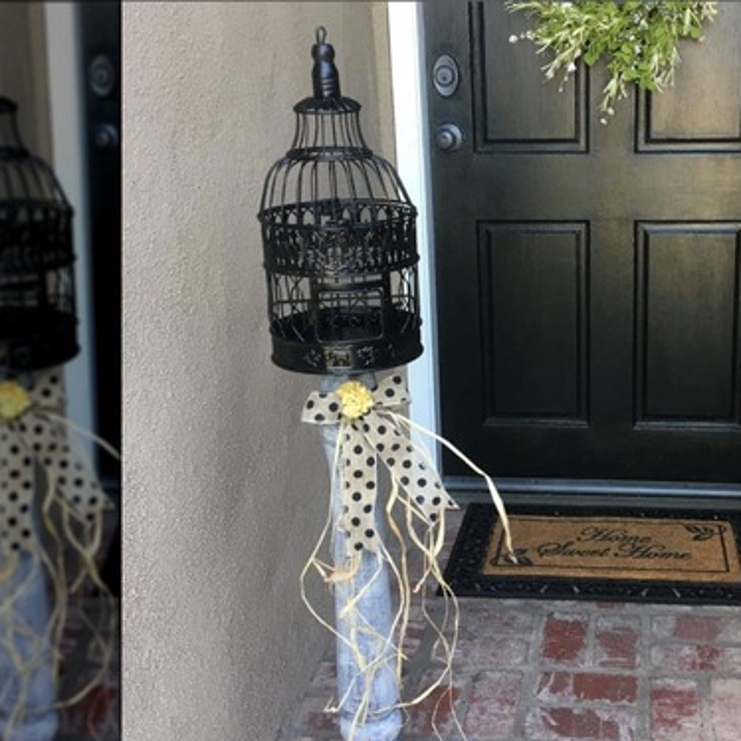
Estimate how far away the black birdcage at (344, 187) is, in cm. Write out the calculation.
Endpoints: (318, 28), (351, 374)
Real span ≈ 37.5 cm
Span in pixels = √((351 − 318)² + (374 − 28)²) = 348 px
Focal length ≈ 1350 px
Depth = focal length × real span / span in pixels = 1350 × 37.5 / 348 = 145.5 cm
